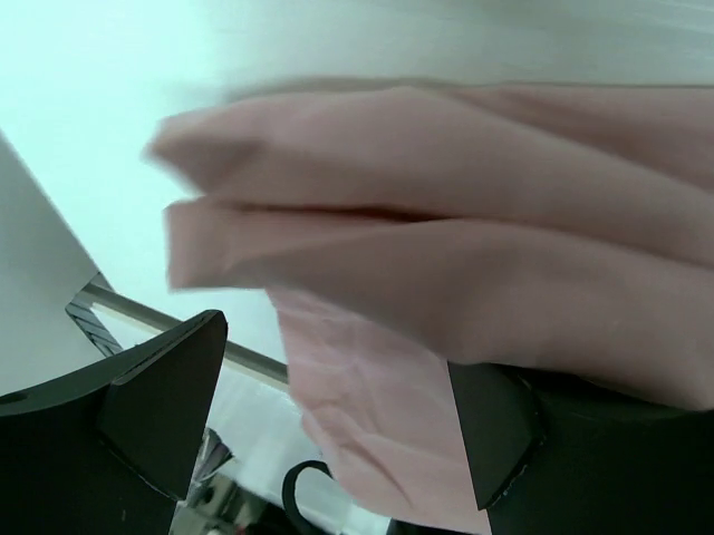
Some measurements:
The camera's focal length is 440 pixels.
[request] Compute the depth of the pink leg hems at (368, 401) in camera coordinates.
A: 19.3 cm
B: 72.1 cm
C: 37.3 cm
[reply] A: 19.3 cm
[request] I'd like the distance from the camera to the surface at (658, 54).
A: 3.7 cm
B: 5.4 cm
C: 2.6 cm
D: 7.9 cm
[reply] D: 7.9 cm
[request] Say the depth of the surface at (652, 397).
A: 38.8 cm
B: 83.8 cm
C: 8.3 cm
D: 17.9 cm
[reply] C: 8.3 cm
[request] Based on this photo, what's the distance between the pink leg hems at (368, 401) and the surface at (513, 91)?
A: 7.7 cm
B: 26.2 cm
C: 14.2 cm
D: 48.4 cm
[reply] C: 14.2 cm
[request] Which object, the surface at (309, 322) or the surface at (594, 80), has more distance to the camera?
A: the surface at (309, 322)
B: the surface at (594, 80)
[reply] A: the surface at (309, 322)
